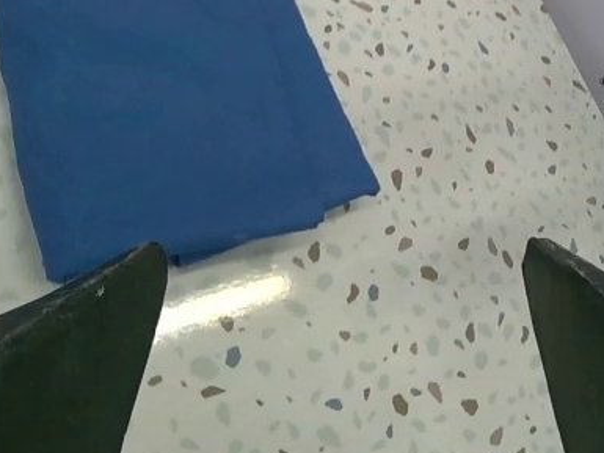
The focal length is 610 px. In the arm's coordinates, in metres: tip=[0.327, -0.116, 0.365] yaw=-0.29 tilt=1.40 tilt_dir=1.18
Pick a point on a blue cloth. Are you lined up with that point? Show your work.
Blue cloth: at (182, 123)
Where the gripper would land if it went straight down: (98, 406)
Gap right in the picture: about 0.012 m
Gap up in the picture: about 0.204 m
Picture right, in the arm's axes = (cos(yaw), sin(yaw)) = (cos(-0.29), sin(-0.29)) = (0.958, -0.286)
Picture up, in the arm's axes = (-sin(yaw), cos(yaw)) = (0.286, 0.958)
Move = gap right * picture right + gap up * picture up = 0.012 * (0.958, -0.286) + 0.204 * (0.286, 0.958) = (0.070, 0.192) m
New position = tip + move = (0.327, -0.116) + (0.070, 0.192) = (0.397, 0.076) m
Distance to move = sqrt(0.070^2 + 0.192^2) = 0.204 m
Lined up (within 0.02 m)? 0.204 >= 0.02, so no
